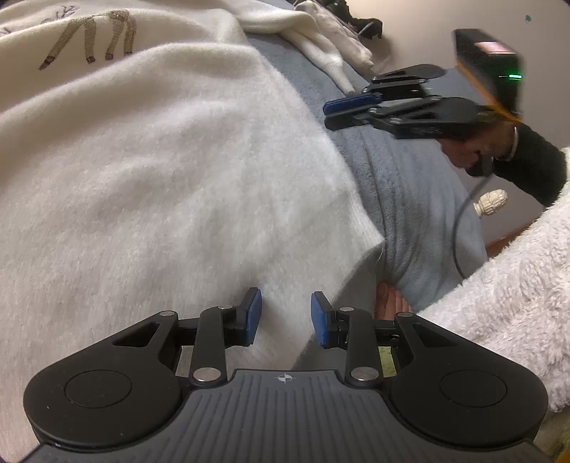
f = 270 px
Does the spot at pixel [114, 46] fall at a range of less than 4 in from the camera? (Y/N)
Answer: N
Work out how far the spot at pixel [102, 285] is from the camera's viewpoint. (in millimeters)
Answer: 103 mm
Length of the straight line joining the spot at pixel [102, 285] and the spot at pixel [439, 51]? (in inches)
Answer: 78.6 in
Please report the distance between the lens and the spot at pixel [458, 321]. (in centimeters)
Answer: 16.8 cm
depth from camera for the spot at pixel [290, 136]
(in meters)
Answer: 0.238 m
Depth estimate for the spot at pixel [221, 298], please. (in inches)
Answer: 5.8 in
